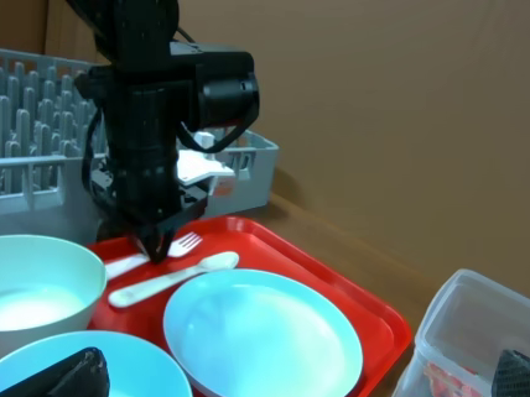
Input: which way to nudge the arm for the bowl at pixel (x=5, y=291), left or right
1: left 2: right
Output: 1
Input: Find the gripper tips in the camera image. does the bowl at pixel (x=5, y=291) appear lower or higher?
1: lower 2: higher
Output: 2
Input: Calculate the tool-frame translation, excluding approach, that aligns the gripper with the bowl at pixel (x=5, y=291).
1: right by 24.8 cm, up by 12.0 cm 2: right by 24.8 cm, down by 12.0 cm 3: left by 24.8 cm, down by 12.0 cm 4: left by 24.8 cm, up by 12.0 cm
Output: 3
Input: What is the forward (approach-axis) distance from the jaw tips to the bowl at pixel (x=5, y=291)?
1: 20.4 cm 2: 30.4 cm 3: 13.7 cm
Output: 1
